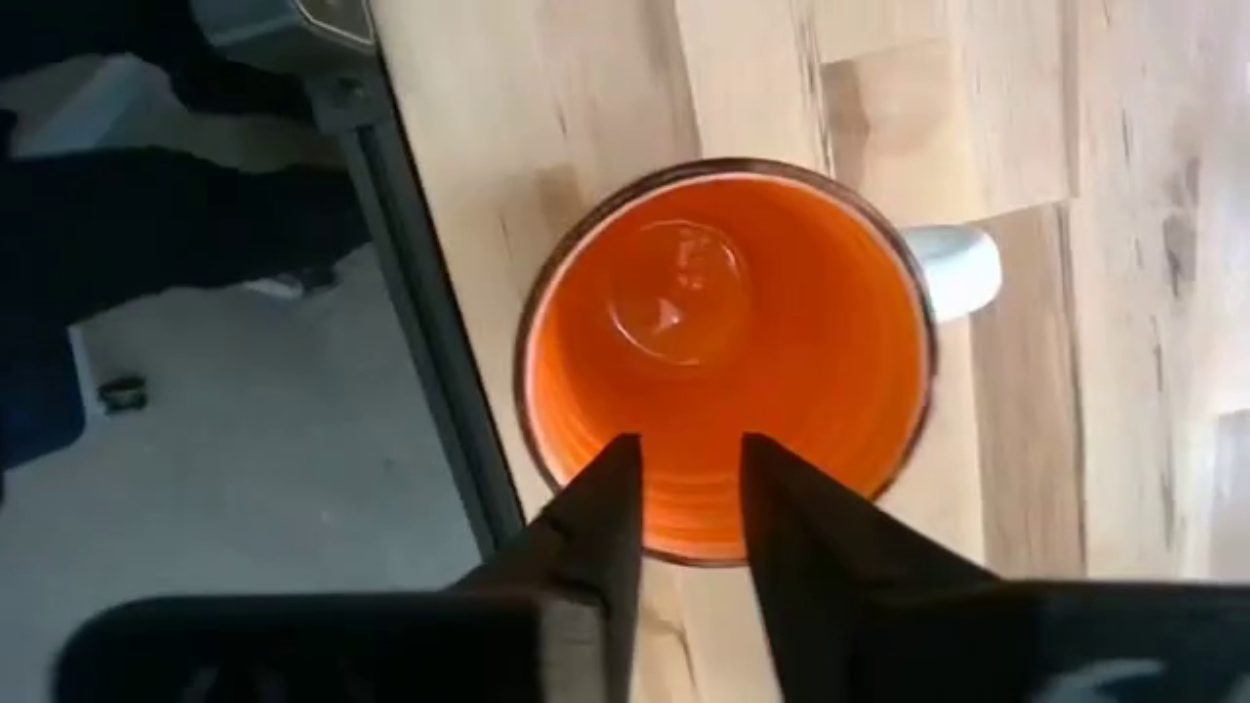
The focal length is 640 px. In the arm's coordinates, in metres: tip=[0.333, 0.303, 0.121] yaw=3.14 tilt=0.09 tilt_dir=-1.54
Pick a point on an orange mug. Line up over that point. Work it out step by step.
Orange mug: at (727, 352)
Going straight down, the gripper lands at: (668, 315)
Gap right in the picture ≈ 0.021 m
Gap up in the picture ≈ -0.012 m
Picture right, in the arm's axes = (cos(yaw), sin(yaw)) = (cos(3.14), sin(3.14)) = (-1.000, 0.002)
Picture up, in the arm's axes = (-sin(yaw), cos(yaw)) = (-0.002, -1.000)
Move = gap right × picture right + gap up × picture up = 0.021 × (-1.000, 0.002) + (-0.012) × (-0.002, -1.000) = (-0.021, 0.012) m
New position = tip + move = (0.333, 0.303) + (-0.021, 0.012) = (0.312, 0.315) m
Distance to move = √((-0.021)² + 0.012²) = 0.024 m
Already lined up (within 0.02 m)? 0.024 ≥ 0.02, so no
